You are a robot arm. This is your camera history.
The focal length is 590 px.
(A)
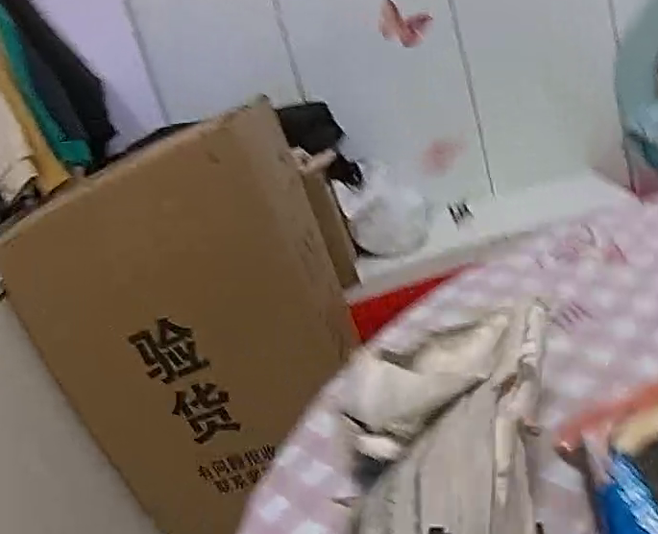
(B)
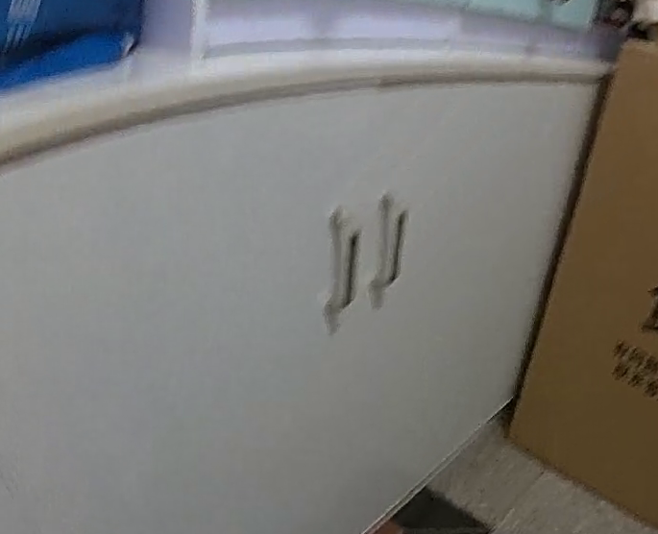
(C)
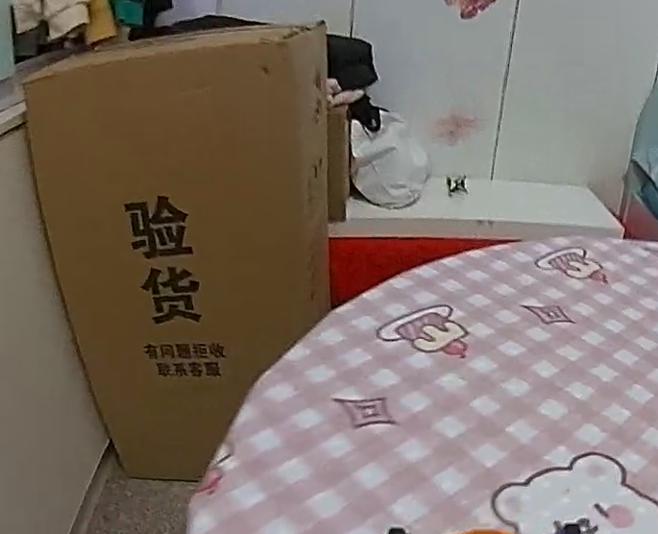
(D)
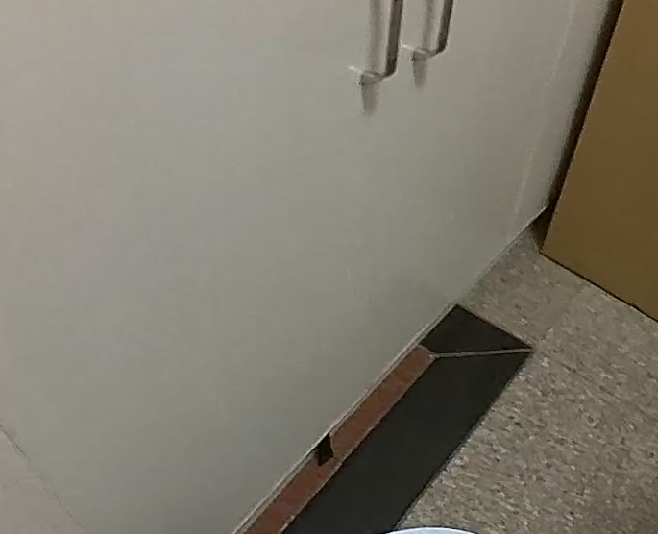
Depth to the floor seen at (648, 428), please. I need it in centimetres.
79.6

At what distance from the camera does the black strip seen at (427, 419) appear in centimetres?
83.1

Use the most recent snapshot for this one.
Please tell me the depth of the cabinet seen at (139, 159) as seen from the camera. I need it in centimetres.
32.6

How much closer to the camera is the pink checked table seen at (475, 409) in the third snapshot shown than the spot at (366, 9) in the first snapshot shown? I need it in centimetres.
107.1

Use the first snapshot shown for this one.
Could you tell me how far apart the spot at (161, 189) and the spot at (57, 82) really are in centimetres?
49.1

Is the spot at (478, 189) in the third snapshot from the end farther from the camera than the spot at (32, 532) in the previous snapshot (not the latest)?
no

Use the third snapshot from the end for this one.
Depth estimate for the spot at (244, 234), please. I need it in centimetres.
47.0

